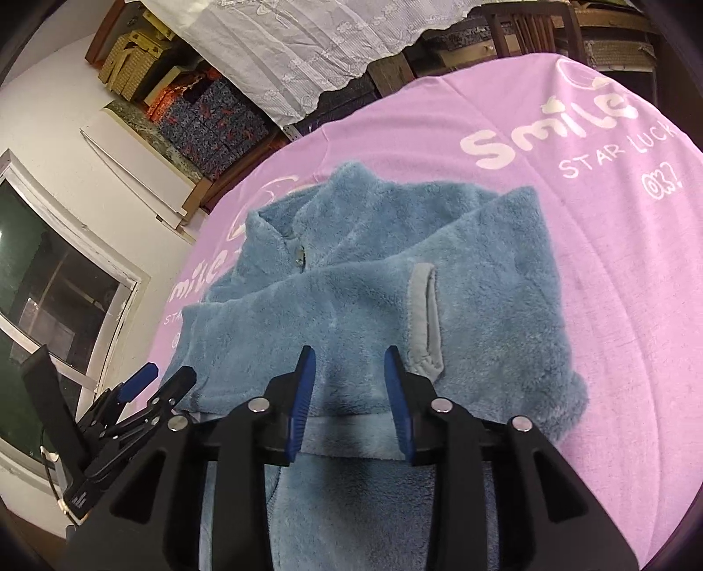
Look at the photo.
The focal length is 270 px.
Checking: how far is the grey-trimmed pocket at x=424, y=321 from my camera right now? 129 mm
From this vantage point, how far off is point x=361, y=387? 130 mm
I want to know how far point x=468, y=181 is from the camera. 202 mm
From where this photo was taken, how far away is point x=354, y=122? 401 mm
Which is at a greater distance from the camera, point x=199, y=320 or point x=528, y=149? point x=199, y=320
What's the z-distance of point x=184, y=360 from the camera? 258 mm
Is the gap between the camera and point x=330, y=210 smaller than 520 mm? yep
